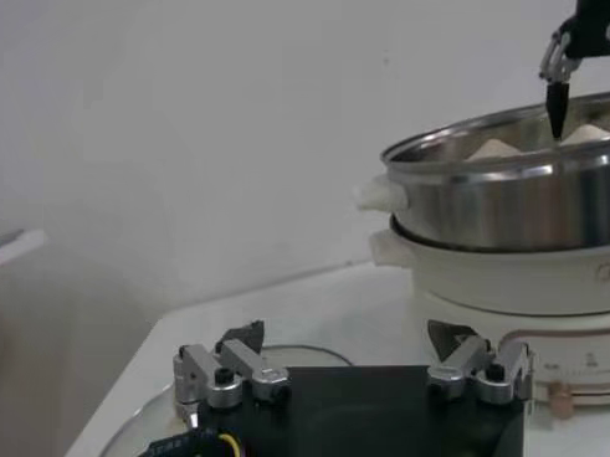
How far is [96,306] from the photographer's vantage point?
76.5cm

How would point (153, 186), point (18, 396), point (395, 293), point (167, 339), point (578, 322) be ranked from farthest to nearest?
point (18, 396) → point (153, 186) → point (167, 339) → point (395, 293) → point (578, 322)

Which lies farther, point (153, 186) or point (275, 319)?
point (153, 186)

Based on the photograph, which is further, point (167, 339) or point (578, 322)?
point (167, 339)

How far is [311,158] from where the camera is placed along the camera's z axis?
2.270ft

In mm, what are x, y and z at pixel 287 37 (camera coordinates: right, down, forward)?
(-27, -298, 642)

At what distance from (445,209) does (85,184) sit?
620mm

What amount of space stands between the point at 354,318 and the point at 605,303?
32.4cm

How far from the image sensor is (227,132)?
682mm

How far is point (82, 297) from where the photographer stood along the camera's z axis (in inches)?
29.93

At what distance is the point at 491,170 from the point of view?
0.28 m

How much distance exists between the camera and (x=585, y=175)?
25.5 centimetres

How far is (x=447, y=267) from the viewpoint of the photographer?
342 millimetres

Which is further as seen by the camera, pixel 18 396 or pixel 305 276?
pixel 18 396

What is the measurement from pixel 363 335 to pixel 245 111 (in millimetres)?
402

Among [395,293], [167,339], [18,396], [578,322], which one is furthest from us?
[18,396]

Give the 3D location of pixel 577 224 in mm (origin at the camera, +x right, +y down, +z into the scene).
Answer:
(185, -3, 266)

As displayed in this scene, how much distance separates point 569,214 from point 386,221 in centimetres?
45.6

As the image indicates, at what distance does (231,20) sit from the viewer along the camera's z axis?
2.091 ft

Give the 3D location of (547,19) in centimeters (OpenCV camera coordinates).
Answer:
(38.8, -33.4, 63.0)

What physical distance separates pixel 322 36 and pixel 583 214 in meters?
0.50

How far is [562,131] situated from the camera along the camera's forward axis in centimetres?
45.3

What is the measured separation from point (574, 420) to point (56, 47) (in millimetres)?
816
